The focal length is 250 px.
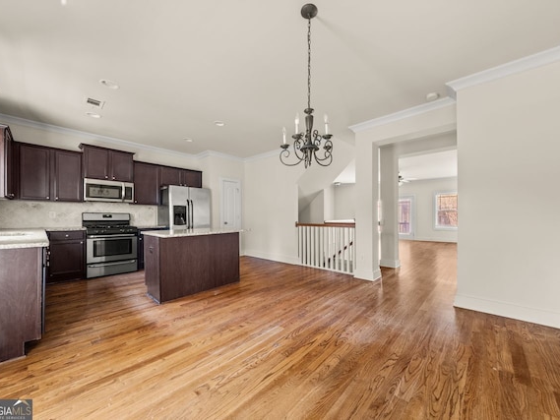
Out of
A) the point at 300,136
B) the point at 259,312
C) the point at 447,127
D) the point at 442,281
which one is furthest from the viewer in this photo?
the point at 442,281

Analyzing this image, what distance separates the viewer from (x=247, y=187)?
6.68 metres

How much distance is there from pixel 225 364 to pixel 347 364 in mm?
929

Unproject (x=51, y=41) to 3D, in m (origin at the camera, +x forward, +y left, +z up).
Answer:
(2.25, 2.04, 1.51)

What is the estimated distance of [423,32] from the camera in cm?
209

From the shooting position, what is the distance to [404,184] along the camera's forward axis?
1095 cm

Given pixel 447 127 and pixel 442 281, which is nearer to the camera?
pixel 447 127

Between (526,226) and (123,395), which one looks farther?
(526,226)

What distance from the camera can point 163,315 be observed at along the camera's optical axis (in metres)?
2.79

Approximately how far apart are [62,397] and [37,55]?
3000 millimetres

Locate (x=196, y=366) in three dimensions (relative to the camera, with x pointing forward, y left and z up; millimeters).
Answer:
(1863, 627, -1181)

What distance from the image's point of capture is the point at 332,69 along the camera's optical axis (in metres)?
2.63

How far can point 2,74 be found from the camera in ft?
9.11

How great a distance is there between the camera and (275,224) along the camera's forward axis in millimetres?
5988

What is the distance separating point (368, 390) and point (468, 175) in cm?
261

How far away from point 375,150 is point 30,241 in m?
4.49

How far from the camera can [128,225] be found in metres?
5.18

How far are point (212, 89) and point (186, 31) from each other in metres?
0.96

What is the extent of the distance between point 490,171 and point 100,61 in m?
4.32

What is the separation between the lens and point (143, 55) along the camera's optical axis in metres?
2.44

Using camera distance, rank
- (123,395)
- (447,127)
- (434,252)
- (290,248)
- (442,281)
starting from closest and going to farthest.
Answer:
(123,395)
(447,127)
(442,281)
(290,248)
(434,252)

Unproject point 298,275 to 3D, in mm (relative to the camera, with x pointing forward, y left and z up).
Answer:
(4430, -347, -1196)

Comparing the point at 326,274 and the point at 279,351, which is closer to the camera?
the point at 279,351
